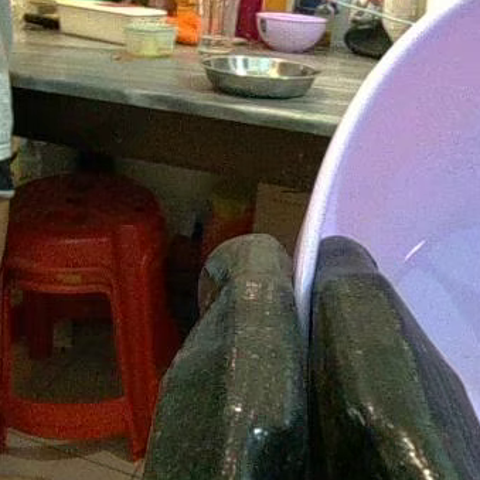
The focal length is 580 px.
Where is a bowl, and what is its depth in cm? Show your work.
Pixel: (283, 31)
Edges: (260, 31), (322, 34)
Size in the image = √((322 − 260)² + (34 − 31)²) = 62 px
True size ≈ 12.3 cm
Depth = focal length × true size / size in the image = 580 × 12.3 / 62 = 115.1 cm
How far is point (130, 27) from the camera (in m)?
0.93
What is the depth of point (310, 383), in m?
0.07
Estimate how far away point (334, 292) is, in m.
0.07
